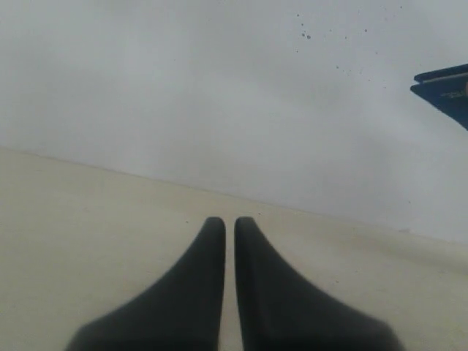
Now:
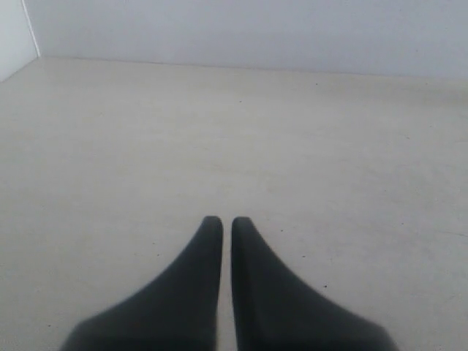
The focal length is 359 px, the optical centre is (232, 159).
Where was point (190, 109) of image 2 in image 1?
[135, 223]
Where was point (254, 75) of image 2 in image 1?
[202, 198]
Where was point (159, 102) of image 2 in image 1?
[106, 210]
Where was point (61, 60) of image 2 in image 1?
[13, 148]
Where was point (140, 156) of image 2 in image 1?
[72, 268]
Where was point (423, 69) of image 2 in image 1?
[348, 220]
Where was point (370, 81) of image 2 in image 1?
[304, 223]
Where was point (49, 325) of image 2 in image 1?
out of view
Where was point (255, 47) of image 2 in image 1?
[208, 173]
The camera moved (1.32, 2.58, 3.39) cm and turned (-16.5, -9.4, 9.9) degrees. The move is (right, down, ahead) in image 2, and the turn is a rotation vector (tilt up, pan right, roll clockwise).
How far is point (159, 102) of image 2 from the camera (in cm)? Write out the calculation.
In image 1: (106, 210)
Lens distortion: small
Without the rotation = (106, 210) rotated by (16.5, 9.4, -9.9) degrees = (171, 121)
Shift in y = 121 - 102 = 19 px
Pixels from centre = 121 - 159 = -38 px
Depth = (focal length · move down - pixels from centre · move ahead) / shift = (359 · 2.58 - (-38) · 3.39) / 19 = (926.22 - (-128.82)) / 19 = 1055.04 / 19 = 55.5 cm
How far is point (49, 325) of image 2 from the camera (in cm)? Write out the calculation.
In image 1: out of view, so can't triangulate
Depth ≈ 27.1 cm
